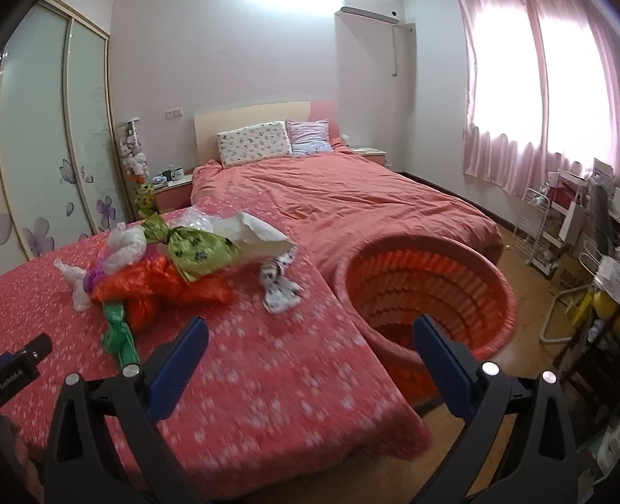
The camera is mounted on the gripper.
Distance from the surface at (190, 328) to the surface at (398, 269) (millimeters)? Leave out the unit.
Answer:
421
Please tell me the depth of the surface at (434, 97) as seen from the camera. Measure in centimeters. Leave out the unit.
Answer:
221.1
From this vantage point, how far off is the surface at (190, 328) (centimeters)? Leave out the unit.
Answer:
9.4
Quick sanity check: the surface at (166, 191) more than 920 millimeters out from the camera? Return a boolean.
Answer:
True
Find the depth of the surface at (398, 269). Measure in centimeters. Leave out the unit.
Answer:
45.2
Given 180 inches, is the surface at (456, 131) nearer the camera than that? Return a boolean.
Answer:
True
